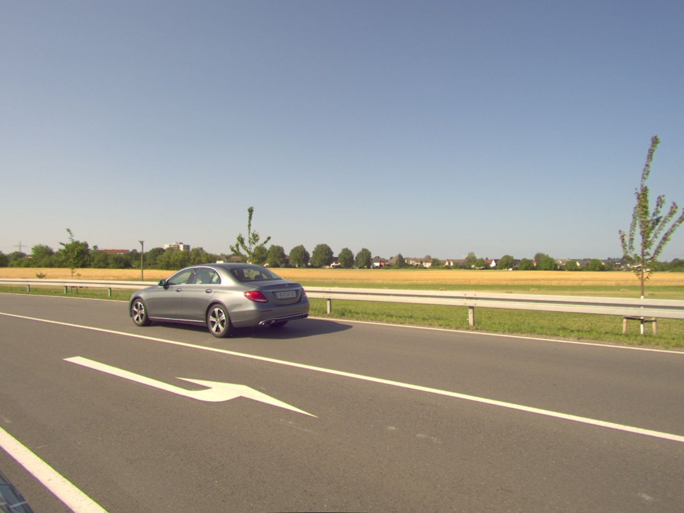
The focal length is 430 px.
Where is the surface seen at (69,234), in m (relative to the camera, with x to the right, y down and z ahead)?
(-17.31, -1.33, 26.18)

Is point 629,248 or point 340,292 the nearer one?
point 340,292

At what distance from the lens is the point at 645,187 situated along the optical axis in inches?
443

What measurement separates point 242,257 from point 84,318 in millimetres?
8402

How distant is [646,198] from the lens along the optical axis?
35.7ft

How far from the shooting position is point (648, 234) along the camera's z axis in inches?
435

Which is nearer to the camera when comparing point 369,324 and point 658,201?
point 369,324

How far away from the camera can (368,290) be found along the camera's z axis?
10.9m

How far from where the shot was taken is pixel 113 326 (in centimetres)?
1020

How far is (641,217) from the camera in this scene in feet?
37.1

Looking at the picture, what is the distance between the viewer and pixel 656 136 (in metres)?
11.1

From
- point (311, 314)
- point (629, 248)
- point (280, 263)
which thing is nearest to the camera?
point (311, 314)

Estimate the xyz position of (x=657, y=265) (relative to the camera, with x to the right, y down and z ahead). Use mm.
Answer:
(7726, 212, 10881)

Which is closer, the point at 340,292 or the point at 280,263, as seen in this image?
the point at 340,292

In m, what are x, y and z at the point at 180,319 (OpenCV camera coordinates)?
(-3.49, 1.33, 9.04)

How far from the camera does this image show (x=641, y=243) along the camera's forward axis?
11332 millimetres

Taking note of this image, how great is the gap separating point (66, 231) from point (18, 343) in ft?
70.1

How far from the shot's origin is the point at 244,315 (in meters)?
7.81

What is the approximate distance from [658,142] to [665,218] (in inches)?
75.2

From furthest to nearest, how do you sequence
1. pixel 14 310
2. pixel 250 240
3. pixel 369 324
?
pixel 250 240 → pixel 14 310 → pixel 369 324

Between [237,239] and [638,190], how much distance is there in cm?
1478

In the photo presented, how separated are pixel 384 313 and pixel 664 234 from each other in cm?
733

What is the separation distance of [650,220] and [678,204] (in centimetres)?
68
